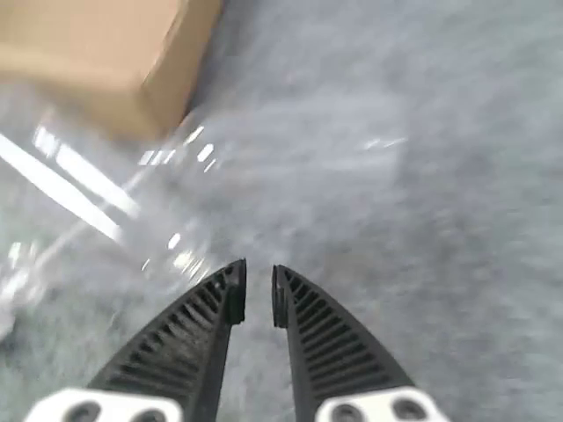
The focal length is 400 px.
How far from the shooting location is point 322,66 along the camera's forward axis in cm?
21.8

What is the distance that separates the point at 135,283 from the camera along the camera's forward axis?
187 millimetres

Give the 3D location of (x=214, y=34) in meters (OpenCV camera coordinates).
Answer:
(-0.043, -0.100, 0.224)

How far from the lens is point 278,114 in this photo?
21.1 cm

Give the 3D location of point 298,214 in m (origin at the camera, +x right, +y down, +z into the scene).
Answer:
(0.004, 0.001, 0.196)

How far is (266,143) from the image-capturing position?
20.7 cm

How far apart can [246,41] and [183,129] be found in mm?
63

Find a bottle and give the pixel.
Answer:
[97, 194]

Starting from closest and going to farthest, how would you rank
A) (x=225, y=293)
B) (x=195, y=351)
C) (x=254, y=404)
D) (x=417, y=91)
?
(x=195, y=351), (x=225, y=293), (x=254, y=404), (x=417, y=91)

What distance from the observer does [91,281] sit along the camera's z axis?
0.188 m

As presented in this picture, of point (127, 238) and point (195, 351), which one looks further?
point (127, 238)

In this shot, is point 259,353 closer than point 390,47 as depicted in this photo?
Yes

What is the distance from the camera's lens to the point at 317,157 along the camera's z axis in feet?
0.670

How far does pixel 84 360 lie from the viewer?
0.583ft

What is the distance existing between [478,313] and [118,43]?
0.231 m

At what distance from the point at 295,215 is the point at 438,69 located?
11.3 centimetres

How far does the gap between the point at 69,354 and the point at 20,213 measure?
74mm

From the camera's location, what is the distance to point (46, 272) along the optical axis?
18.8 centimetres
